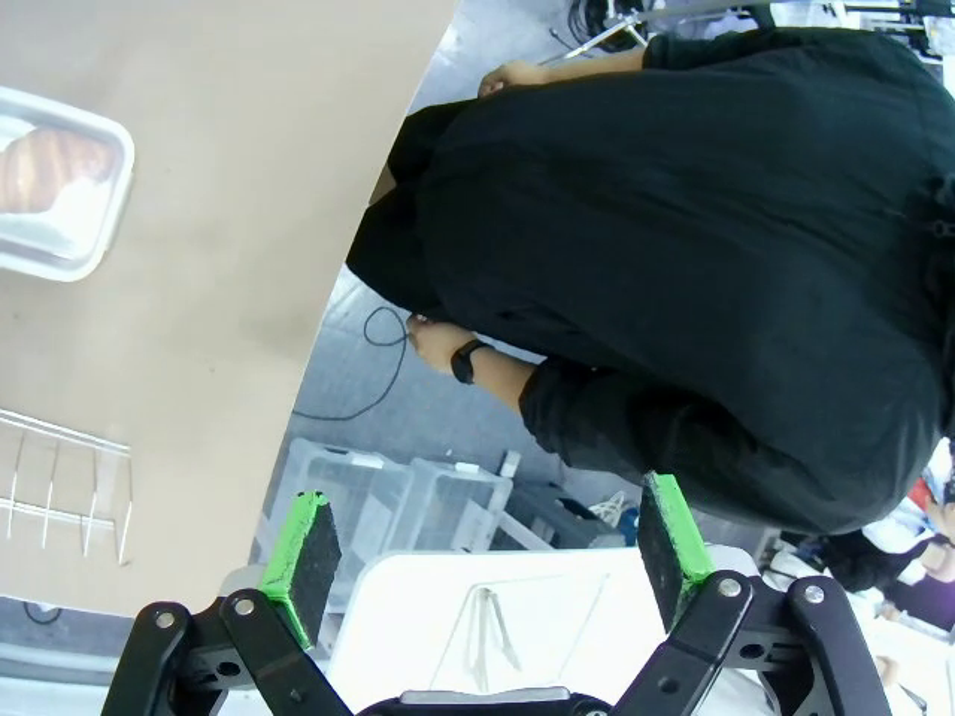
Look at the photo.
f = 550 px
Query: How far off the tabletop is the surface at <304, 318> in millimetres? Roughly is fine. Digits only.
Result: 0
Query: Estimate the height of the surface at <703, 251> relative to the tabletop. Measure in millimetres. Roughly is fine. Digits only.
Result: 323
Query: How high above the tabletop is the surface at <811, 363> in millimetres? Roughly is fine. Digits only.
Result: 415
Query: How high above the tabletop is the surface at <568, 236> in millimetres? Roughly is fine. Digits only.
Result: 204
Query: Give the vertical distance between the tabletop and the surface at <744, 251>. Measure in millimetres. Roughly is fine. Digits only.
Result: 354
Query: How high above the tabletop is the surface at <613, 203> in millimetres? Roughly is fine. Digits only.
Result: 243
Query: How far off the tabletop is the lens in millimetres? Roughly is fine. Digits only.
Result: 530
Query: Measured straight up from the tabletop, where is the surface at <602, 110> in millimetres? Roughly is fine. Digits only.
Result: 211
